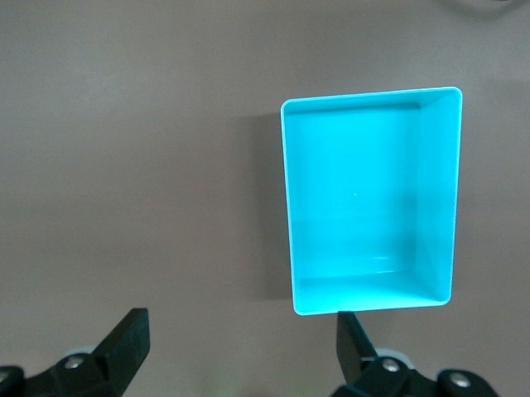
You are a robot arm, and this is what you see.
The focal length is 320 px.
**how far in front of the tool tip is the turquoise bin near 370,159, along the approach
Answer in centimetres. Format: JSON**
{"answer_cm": 38.8}

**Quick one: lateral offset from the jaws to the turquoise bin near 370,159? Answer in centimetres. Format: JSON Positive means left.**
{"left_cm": -19.0}

